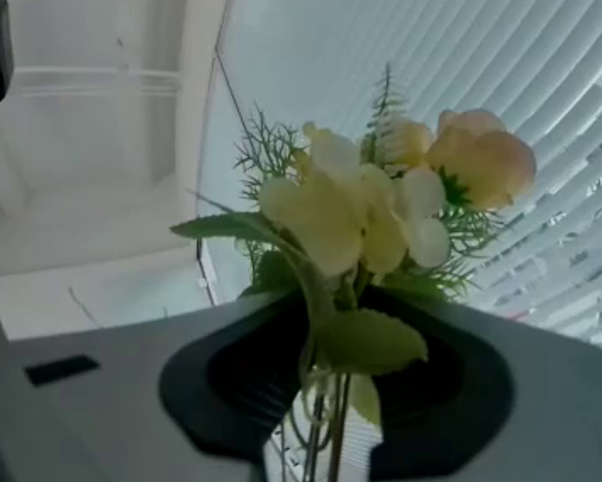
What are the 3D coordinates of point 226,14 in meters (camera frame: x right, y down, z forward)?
(-0.327, -0.805, 0.718)

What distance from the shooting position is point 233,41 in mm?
700

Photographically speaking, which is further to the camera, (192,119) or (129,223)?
(129,223)

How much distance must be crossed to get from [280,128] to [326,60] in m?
0.203

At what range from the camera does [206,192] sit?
1455 mm

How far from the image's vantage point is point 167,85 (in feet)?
6.070

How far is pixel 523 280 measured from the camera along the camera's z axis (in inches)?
8.47

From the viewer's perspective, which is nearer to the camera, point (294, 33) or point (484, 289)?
point (484, 289)

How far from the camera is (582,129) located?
0.119 metres

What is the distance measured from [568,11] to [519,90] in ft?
0.288

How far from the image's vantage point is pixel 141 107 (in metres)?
1.938

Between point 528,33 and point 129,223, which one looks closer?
point 528,33

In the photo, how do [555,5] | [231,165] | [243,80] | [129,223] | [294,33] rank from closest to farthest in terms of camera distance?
[555,5]
[294,33]
[243,80]
[231,165]
[129,223]

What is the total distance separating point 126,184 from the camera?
8.492ft

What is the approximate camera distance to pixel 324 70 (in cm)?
37.2

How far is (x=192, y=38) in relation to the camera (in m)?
1.218

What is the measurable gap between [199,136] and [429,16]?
1382 millimetres

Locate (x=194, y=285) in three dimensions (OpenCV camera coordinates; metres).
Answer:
(-0.975, 0.434, 2.429)

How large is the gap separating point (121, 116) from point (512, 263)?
2704mm

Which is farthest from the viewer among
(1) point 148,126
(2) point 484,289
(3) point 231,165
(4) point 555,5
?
(1) point 148,126

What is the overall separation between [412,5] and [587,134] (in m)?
0.245

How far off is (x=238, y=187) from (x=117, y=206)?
246.4 centimetres

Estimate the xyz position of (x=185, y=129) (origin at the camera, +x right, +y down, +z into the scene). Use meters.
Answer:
(-0.867, -0.750, 1.717)
